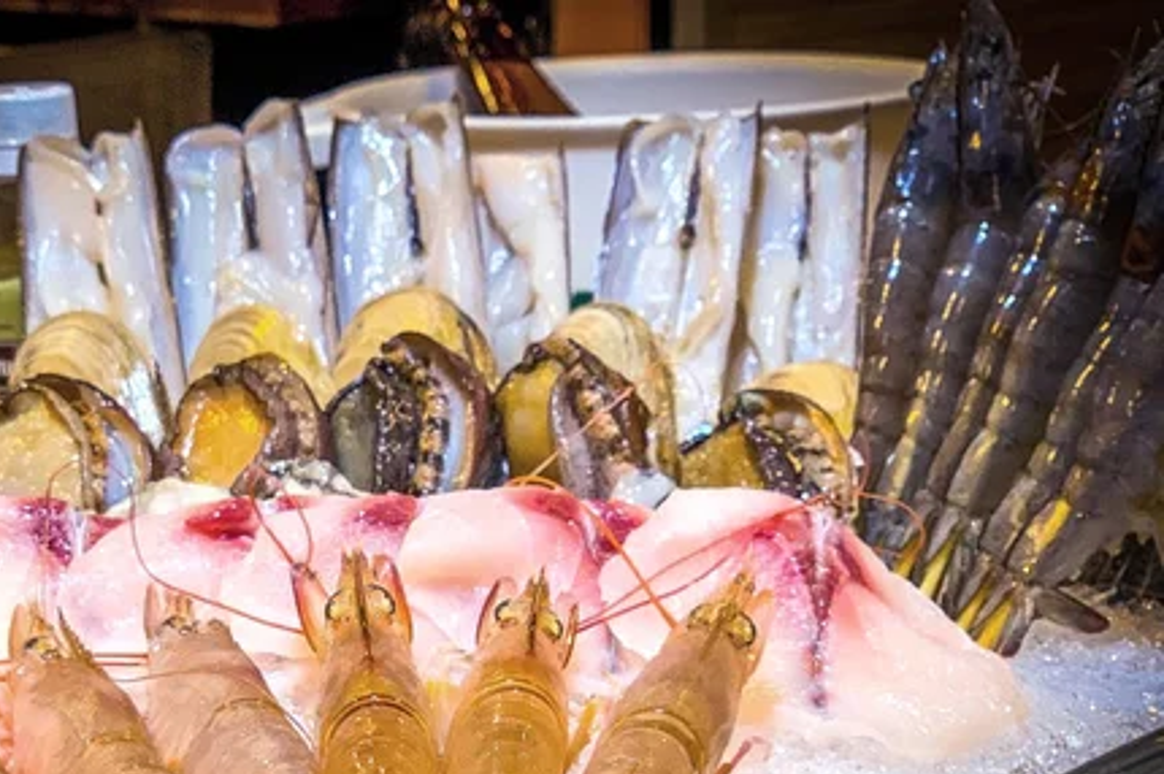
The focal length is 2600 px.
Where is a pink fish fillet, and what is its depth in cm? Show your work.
Position in the image: (818, 626)
Opposite edges: (640, 529), (1013, 729)
Size in the image = √((1013 − 640)² + (729 − 529)²) = 423 px
Real size ≈ 12.8 cm
Depth = focal length × real size ÷ size in the image = 2600 × 12.8 ÷ 423 = 78.7 cm
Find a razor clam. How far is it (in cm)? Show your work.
Position in the image: (713, 269)
Opposite edges: (688, 437), (734, 117)
Size in the image = √((734 − 688)² + (437 − 117)²) = 323 px
Real size ≈ 13.5 cm
Depth = focal length × real size ÷ size in the image = 2600 × 13.5 ÷ 323 = 108.7 cm
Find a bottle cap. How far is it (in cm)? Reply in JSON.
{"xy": [14, 123], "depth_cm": 109.2}
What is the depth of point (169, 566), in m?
0.822
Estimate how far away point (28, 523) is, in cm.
83.7
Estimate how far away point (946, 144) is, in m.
0.981
